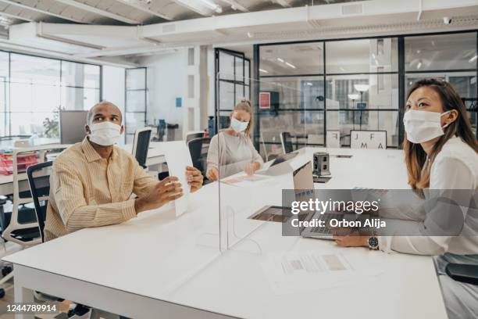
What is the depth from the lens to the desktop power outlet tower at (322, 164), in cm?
283.4
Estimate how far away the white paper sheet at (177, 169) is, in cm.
165.2
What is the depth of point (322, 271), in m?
1.15
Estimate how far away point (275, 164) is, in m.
1.83
